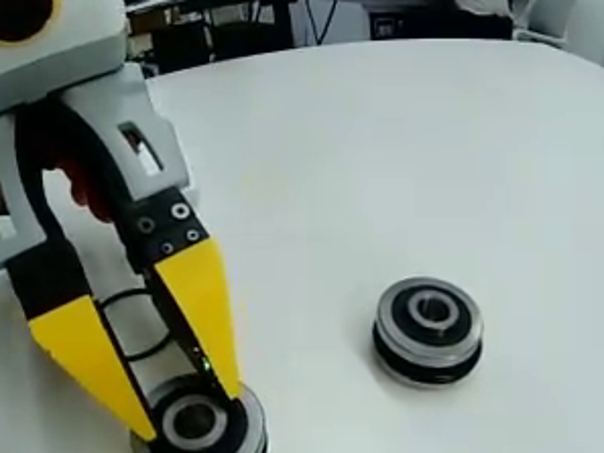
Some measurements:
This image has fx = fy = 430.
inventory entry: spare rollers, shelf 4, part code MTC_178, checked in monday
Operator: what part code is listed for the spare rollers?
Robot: the part code for the spare rollers is MTC_178.
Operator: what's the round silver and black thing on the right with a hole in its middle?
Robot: a small wheel or bearing
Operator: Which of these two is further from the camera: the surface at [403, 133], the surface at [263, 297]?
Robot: The surface at [403, 133].
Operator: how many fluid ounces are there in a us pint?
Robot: 16 us fluid ounces
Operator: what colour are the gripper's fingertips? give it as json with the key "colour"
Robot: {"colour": "yellow"}
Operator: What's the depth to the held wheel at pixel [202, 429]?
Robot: 11.0 cm.
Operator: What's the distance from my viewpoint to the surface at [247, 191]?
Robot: 26.2 cm.
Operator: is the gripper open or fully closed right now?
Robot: it's partly open, with its fingertips spread apart.
